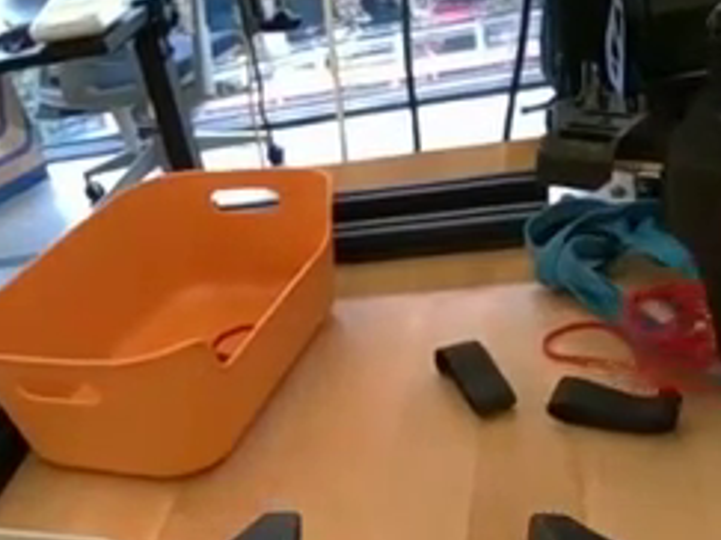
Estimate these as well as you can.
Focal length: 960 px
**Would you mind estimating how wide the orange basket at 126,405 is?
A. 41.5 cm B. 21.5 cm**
B

